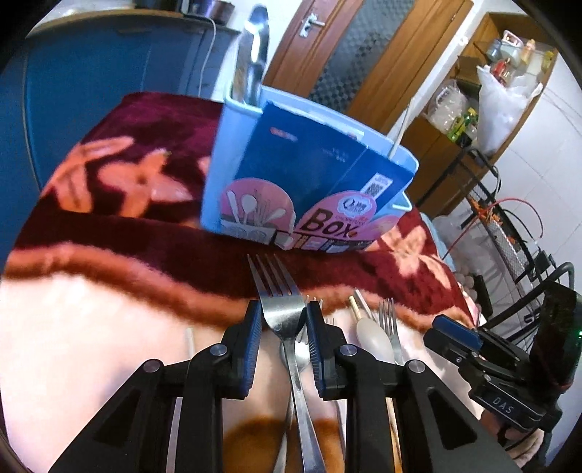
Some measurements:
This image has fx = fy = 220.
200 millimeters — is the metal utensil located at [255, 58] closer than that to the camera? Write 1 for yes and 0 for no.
1
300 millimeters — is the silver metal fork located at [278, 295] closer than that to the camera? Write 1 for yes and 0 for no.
1
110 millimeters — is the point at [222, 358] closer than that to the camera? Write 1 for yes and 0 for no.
1
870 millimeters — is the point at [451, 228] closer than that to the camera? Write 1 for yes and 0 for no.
1
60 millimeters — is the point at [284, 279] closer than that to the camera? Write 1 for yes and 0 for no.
0
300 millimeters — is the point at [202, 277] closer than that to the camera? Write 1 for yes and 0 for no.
1
